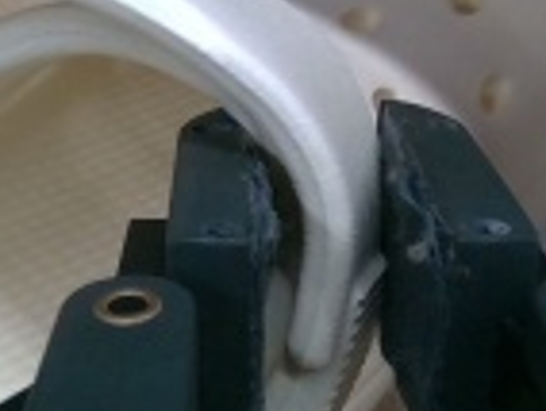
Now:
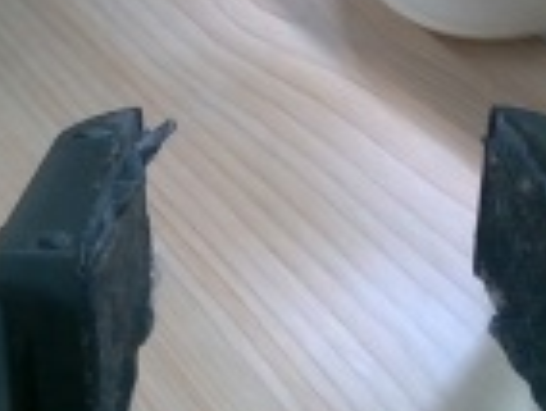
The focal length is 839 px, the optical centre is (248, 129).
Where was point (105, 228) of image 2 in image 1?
on the gripper
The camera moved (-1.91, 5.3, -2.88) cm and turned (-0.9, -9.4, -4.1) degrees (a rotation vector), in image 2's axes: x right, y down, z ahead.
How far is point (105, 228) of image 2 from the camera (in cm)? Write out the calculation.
In image 1: it moves with the camera, so can't triangulate
Depth by eye: about 7.7 cm
